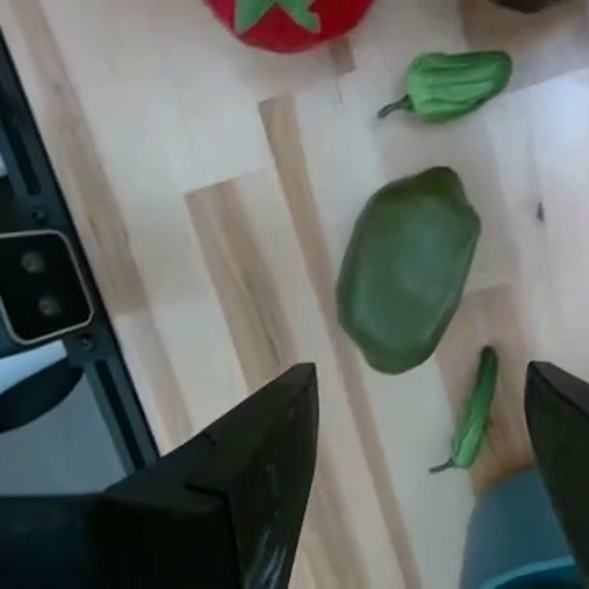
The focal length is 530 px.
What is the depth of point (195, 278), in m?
0.237
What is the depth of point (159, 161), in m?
0.228
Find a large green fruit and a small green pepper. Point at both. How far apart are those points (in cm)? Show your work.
Large green fruit: pixel (416, 236), depth ≈ 18.2 cm
Small green pepper: pixel (452, 80), depth ≈ 19.1 cm
Difference in the image plane ≈ 5.9 cm
Depth difference = 19.1 − 18.2 = 0.9 cm
Straight-line distance = √(difference in the image plane² + depth difference²) = √(5.9² + 0.9²) = 6.0 cm
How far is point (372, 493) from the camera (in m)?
0.248
